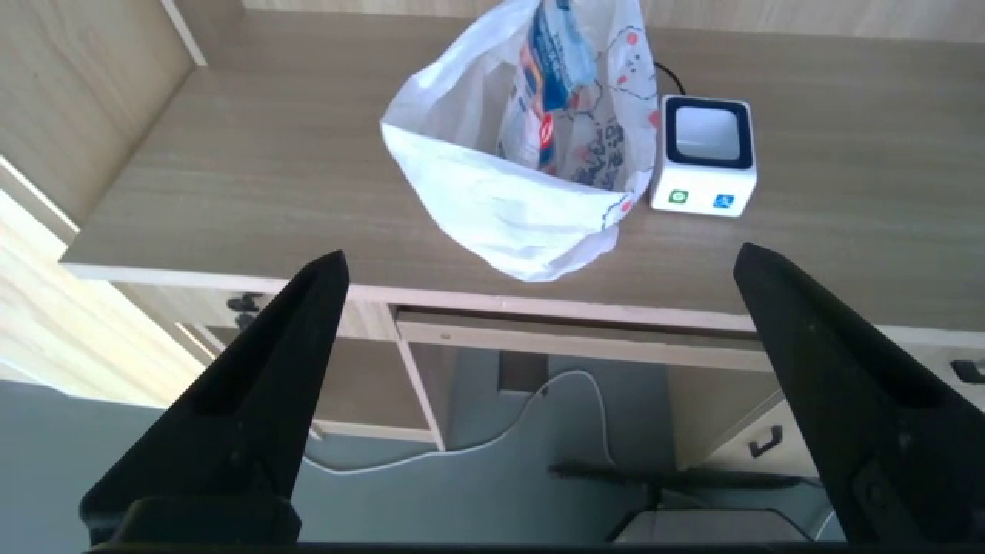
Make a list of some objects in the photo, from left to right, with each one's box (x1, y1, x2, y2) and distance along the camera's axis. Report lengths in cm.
1. white plastic bag: [382, 0, 659, 282], 54.3 cm
2. blue snack package: [497, 0, 597, 174], 44.7 cm

